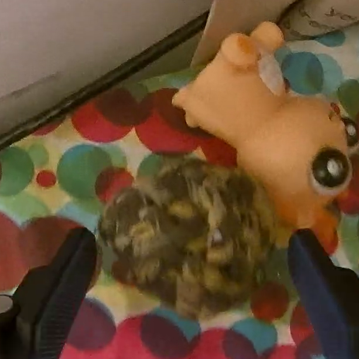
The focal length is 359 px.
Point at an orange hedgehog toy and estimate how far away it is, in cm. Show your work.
Location: (273, 135)
Opposite edges: (214, 57), (344, 188)
Size in pixels = √((344 - 214)² + (188 - 57)²) = 185 px
Real size ≈ 6.3 cm
Depth = focal length · real size / size in pixels = 359 · 6.3 / 185 = 12.2 cm
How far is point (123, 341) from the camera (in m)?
0.13
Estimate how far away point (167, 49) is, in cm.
13.8
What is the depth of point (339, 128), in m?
0.12
